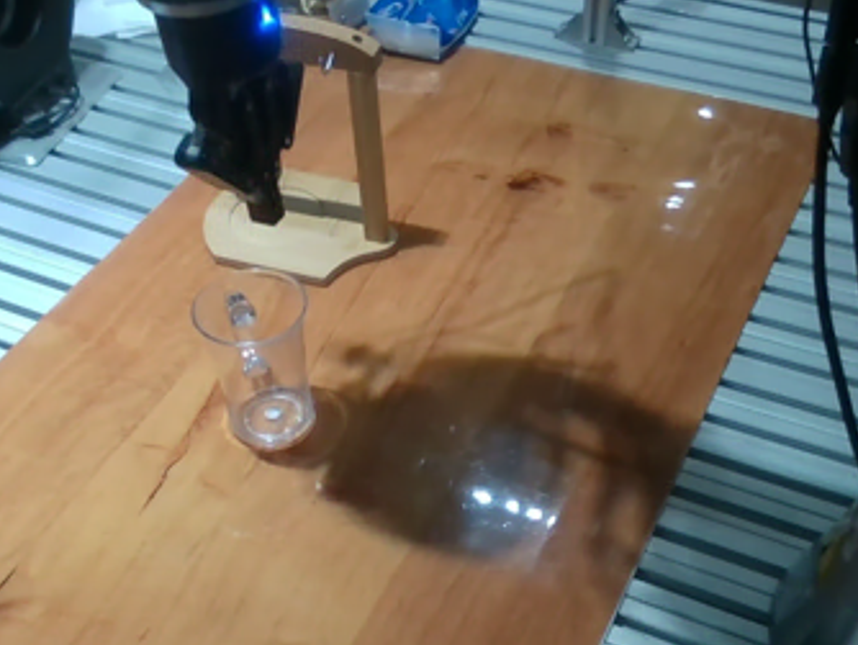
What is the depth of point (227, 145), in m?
0.787
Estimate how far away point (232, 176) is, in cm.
77.0
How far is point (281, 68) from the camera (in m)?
0.801
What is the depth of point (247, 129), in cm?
76.4
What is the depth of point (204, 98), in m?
0.735
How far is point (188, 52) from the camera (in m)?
0.714
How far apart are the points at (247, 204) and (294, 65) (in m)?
0.098
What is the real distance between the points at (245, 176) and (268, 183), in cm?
3.2
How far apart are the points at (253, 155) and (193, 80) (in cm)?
6.8
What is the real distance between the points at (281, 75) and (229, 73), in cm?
8.9
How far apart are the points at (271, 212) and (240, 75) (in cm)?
12.1
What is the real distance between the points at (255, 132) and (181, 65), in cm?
6.7
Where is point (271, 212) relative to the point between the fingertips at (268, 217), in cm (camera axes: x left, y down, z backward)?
-0.4, 0.0, 1.7
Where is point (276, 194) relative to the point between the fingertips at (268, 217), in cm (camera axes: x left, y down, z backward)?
-0.7, -1.3, 1.5
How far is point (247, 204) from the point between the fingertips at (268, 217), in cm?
2.7
